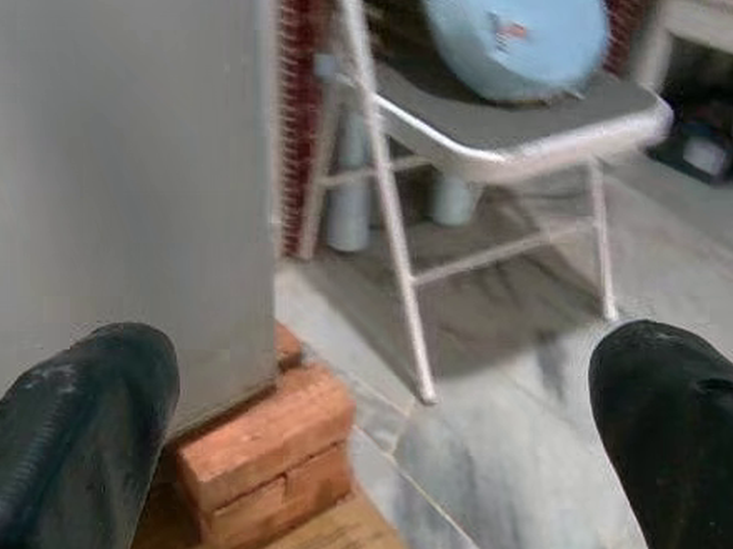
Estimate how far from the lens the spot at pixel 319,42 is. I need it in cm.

105.1

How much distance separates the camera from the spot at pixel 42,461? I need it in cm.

5.9

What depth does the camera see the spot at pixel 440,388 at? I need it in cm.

108.6

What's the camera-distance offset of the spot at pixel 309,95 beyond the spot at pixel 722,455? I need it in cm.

103.5

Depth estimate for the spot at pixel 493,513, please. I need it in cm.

91.6

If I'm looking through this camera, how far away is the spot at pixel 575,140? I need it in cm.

89.7

